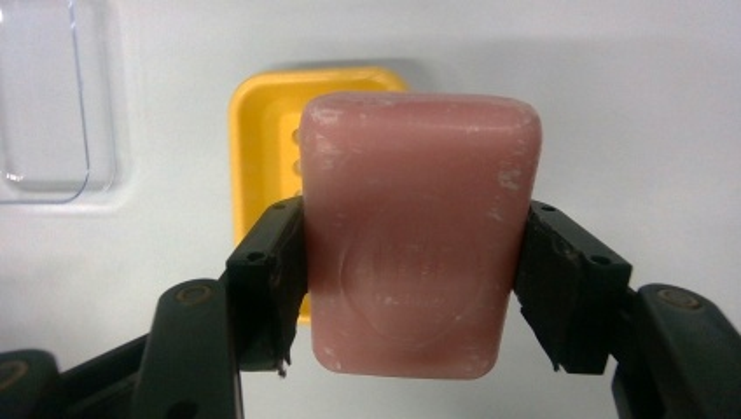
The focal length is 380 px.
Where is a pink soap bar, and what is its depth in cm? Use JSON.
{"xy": [420, 161], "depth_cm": 7.3}
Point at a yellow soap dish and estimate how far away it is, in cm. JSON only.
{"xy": [271, 98], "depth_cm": 19.7}
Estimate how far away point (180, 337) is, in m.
0.055
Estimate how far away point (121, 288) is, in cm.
25.4
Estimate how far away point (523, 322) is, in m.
0.220
